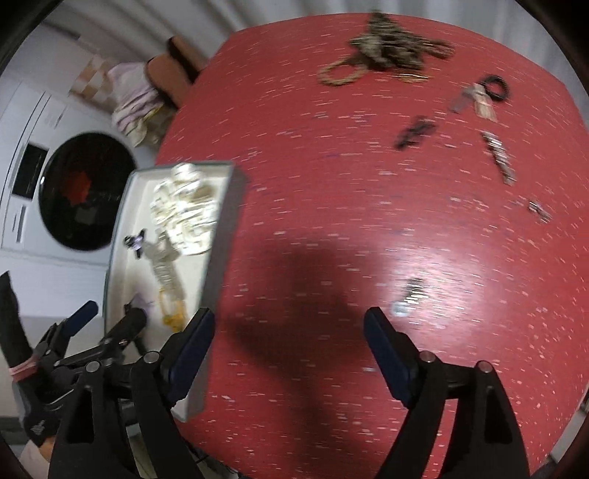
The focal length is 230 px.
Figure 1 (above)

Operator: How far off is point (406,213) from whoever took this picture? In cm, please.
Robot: around 17.5 centimeters
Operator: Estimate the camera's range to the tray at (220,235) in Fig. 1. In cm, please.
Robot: around 20.9 centimeters
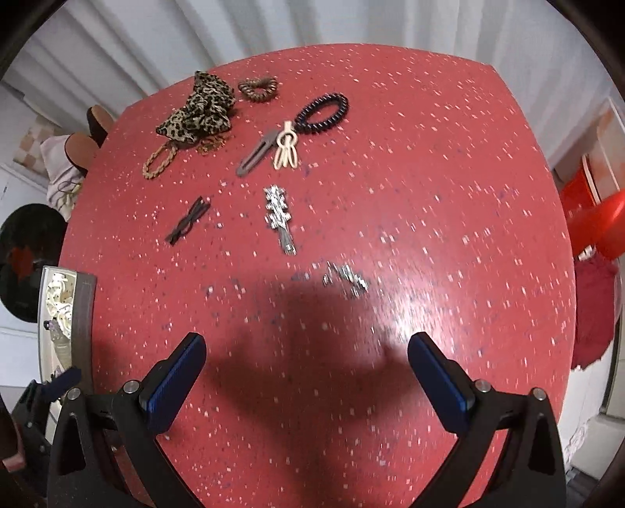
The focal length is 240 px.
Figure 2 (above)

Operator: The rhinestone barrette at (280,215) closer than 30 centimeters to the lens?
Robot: yes
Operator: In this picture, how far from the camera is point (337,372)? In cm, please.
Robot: around 15.8 centimeters
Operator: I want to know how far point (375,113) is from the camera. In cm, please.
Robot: around 20.2 centimeters
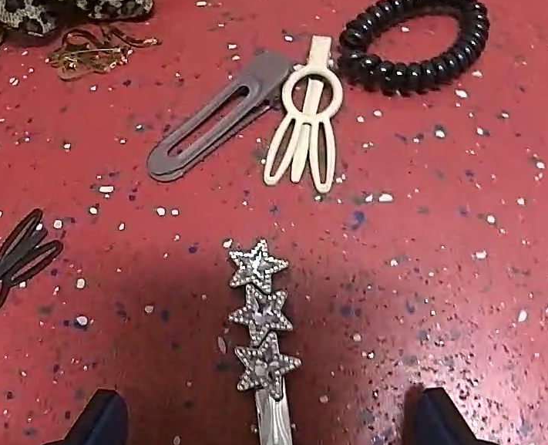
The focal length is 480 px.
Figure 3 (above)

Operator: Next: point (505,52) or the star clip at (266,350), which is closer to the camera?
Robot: the star clip at (266,350)
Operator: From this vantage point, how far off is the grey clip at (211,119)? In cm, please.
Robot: around 15.7 centimeters
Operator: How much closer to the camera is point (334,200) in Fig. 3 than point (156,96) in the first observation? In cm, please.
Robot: 38.8 centimeters
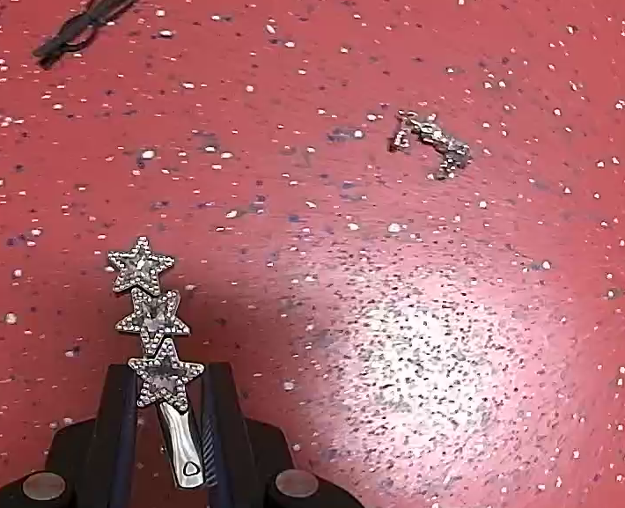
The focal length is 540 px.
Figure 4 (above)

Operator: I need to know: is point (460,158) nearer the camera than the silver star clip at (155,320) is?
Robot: no
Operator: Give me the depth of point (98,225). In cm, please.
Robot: around 19.8 centimeters
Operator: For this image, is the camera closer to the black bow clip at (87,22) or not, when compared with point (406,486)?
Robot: no
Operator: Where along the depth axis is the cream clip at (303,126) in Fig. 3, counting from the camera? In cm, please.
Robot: around 15.0 centimeters
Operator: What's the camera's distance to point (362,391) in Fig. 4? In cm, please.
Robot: around 18.9 centimeters
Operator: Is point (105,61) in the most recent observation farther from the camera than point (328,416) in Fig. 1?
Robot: yes
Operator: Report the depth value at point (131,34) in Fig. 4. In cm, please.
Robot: around 21.6 centimeters
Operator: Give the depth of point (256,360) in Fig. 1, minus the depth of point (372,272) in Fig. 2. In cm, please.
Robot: 3.8 centimeters
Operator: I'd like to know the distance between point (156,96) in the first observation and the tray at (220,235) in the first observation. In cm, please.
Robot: around 71.3 centimeters
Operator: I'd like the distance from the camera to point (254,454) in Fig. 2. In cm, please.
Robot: around 15.2 centimeters
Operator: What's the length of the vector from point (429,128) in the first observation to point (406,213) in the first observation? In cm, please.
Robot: around 10.1 centimeters
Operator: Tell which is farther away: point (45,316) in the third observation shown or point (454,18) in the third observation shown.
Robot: point (454,18) in the third observation shown
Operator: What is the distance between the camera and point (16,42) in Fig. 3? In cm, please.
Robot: around 18.9 centimeters
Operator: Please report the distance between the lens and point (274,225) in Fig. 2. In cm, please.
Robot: around 18.5 centimeters
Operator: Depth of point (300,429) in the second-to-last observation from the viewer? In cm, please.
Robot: around 12.0 centimeters
